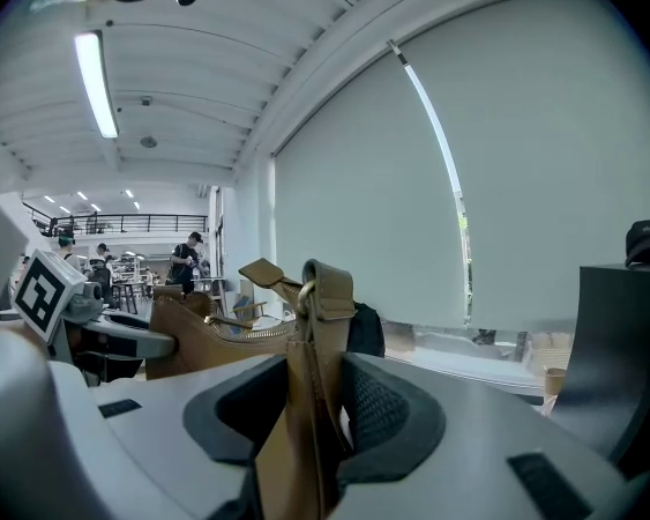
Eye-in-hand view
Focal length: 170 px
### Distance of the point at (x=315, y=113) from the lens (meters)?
1.34 meters

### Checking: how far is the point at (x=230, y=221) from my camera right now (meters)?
2.79 meters

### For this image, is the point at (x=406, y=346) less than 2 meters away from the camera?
Yep

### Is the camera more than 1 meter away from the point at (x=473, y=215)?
Nope

